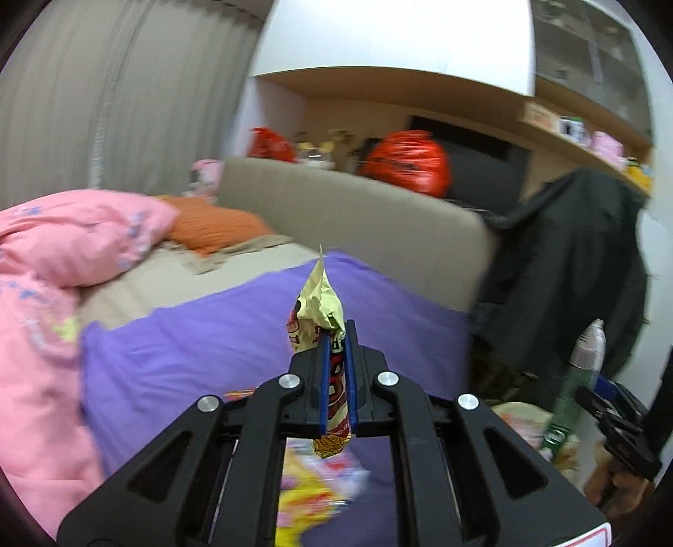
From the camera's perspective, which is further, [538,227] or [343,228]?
[343,228]

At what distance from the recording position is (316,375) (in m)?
0.083

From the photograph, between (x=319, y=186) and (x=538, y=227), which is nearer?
(x=538, y=227)

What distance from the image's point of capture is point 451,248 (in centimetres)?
82.5

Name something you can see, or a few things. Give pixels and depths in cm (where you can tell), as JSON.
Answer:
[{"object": "beige headboard", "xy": [378, 227], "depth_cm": 94.9}, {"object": "purple blanket", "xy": [189, 349], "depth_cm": 40.8}, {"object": "pink quilt", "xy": [50, 261]}, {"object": "dark coat", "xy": [559, 274]}, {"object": "yellow-green snack wrapper", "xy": [318, 303], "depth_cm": 11.3}, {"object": "orange pillow", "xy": [214, 224], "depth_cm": 85.5}]

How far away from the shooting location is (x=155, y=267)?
2.101 feet

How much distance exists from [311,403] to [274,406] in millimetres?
12

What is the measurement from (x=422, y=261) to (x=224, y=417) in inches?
35.16

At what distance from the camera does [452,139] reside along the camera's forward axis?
47.10 inches

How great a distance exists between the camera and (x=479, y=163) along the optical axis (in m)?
1.145

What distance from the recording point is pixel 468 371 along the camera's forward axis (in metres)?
0.546

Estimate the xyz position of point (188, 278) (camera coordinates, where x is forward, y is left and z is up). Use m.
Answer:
(0.645, 0.408, -0.026)

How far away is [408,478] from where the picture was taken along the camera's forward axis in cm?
4.1

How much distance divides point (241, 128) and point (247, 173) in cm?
38.9

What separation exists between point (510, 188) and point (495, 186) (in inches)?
3.58

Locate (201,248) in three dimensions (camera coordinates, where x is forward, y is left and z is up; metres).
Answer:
(0.772, 0.437, 0.066)

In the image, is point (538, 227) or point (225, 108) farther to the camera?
point (225, 108)

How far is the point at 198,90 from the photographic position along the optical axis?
151.7 centimetres
